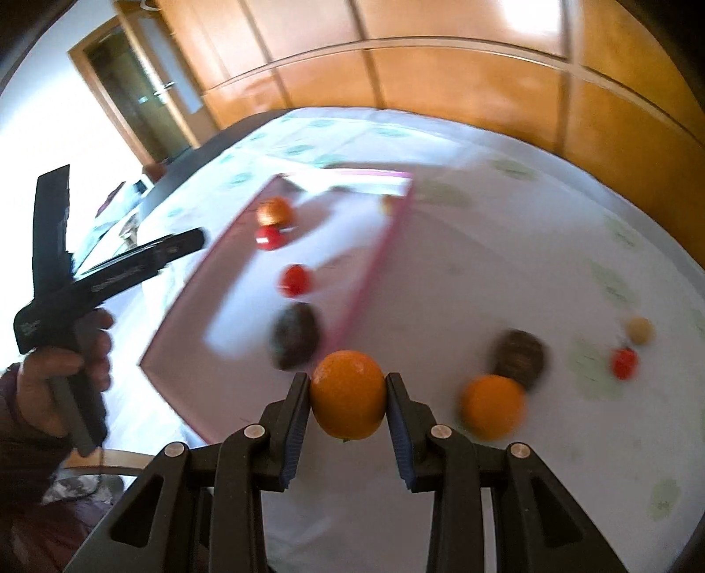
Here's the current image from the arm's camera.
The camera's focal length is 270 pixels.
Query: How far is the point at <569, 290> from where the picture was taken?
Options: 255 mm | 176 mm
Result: 176 mm
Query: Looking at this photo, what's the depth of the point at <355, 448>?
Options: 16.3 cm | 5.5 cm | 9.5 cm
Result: 16.3 cm
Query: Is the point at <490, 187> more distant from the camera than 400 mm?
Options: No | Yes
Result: No
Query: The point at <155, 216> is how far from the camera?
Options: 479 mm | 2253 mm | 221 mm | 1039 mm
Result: 479 mm
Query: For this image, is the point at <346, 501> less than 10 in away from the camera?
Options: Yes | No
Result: Yes
